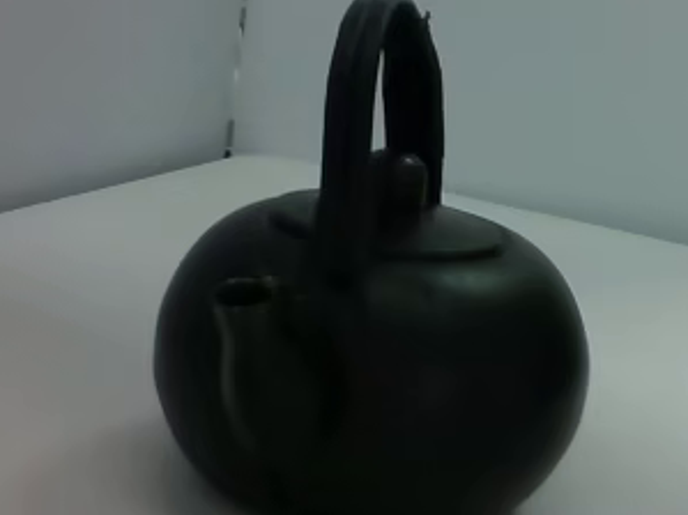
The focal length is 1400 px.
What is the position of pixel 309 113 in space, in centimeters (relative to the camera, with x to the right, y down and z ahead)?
(-2.3, -9.5, 92.0)

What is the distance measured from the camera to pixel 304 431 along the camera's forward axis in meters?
0.37

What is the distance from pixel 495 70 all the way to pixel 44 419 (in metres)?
0.47

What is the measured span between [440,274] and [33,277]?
28.1 centimetres

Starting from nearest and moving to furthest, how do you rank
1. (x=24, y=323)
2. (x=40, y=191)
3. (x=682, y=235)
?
(x=24, y=323) < (x=40, y=191) < (x=682, y=235)

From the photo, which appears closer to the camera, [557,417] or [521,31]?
[557,417]

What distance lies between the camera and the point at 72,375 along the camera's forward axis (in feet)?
1.69

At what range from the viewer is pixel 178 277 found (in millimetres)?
428

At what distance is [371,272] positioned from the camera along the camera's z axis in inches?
15.28

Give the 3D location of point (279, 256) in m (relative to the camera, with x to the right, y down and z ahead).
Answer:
(-0.019, 0.000, 0.402)

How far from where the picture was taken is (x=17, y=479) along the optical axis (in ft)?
1.40

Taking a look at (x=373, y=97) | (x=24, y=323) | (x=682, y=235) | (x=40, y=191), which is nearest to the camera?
(x=373, y=97)

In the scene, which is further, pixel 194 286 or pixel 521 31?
pixel 521 31

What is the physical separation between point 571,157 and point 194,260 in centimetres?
47.6

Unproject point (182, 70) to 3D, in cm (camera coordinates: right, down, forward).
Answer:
(-9.9, -11.6, 85.9)

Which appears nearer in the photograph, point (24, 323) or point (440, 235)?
point (440, 235)

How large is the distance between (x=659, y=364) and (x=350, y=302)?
10.33 inches

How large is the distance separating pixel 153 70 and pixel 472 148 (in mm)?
206

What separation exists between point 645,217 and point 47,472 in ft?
1.65

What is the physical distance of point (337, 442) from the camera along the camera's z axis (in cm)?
37.8

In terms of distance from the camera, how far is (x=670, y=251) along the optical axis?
811mm

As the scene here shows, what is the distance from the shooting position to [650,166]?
33.12 inches

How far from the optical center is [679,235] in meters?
0.84
